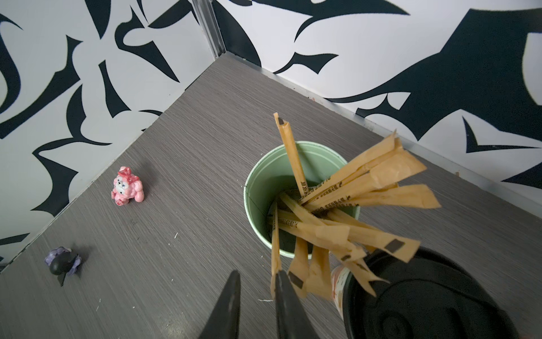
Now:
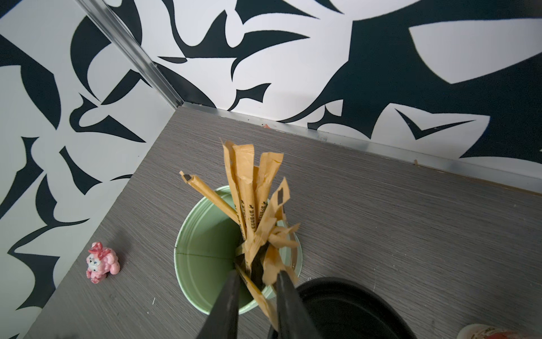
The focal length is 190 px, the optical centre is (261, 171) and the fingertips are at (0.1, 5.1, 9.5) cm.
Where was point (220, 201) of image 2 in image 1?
[295, 155]
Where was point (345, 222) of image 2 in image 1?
[378, 211]
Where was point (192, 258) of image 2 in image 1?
[250, 201]
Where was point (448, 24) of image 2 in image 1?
out of view
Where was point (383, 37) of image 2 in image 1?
[495, 34]
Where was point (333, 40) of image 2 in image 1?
[436, 25]
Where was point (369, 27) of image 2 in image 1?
[484, 19]
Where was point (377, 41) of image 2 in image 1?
[483, 38]
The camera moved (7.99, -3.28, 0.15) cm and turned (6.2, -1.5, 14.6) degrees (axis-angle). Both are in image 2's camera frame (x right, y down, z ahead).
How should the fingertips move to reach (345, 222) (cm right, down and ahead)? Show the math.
In image 1: (378, 211)
Lens distortion: small
Without the rotation = (378, 211) rotated by (-6.2, 1.5, -14.6) degrees = (397, 201)
Shift in x = 397 - 345 = 52 px
Pixels from centre = 397 - 261 = 136 px
Depth = (focal length * move right - pixels from centre * move ahead) / shift = (190 * 7.99 - 136 * 0.15) / 52 = (1518.1 - 20.4) / 52 = 1497.7 / 52 = 28.8 cm
Right of the camera: about 12.8 cm
Down from the camera: about 7.3 cm
Offset = (right, down, depth) - fingertips = (12.8, 7.3, 28.8) - (0.1, 5.1, 9.5) = (12.7, 2.2, 19.3) cm
If I closed now, would that point be between the fingertips? no
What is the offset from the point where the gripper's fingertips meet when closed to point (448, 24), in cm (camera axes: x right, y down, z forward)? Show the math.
In image 1: out of view, so can't triangulate
Depth by eye: about 17.8 cm
Right of the camera: about 17.6 cm
Down from the camera: about -12.8 cm
Offset = (right, down, depth) - fingertips = (17.6, -12.8, 17.8) - (0.1, 5.1, 9.5) = (17.5, -17.9, 8.3) cm
If I closed now, would that point be between the fingertips? no
